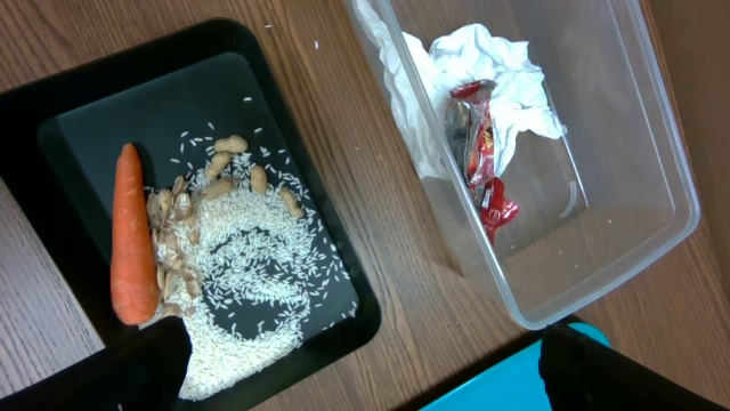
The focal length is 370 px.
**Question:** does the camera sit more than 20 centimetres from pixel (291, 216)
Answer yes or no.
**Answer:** yes

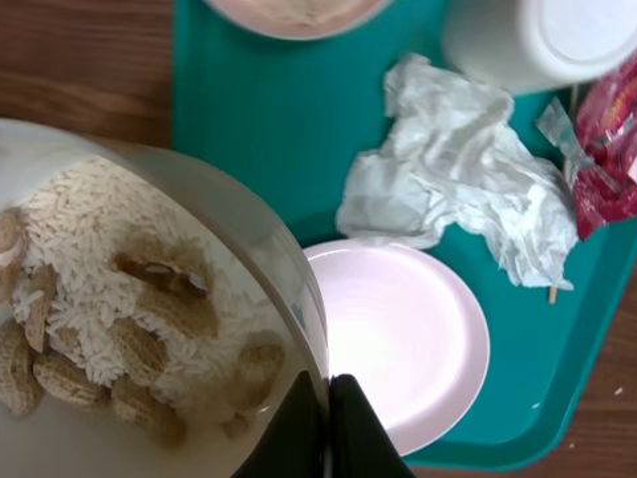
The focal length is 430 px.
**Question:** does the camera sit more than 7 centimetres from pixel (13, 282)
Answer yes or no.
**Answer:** yes

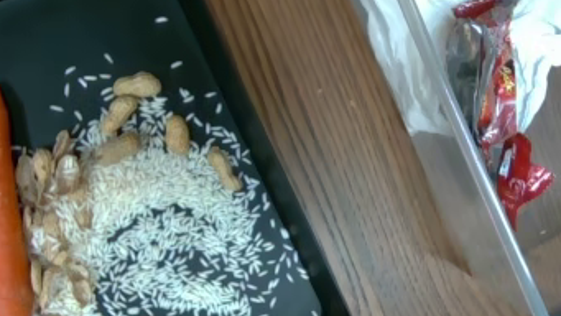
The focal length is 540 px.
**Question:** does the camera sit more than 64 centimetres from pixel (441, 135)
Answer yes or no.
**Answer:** no

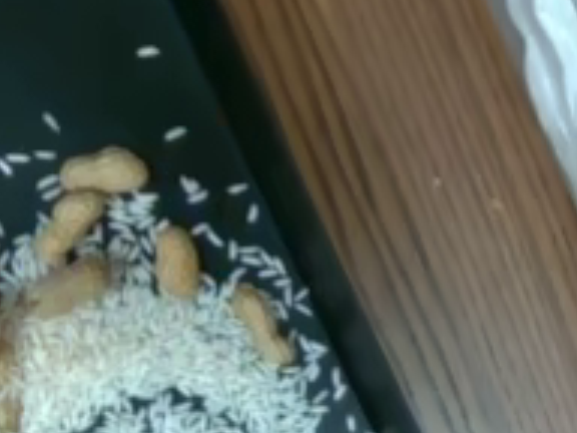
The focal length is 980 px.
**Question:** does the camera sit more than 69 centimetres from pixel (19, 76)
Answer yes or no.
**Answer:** no

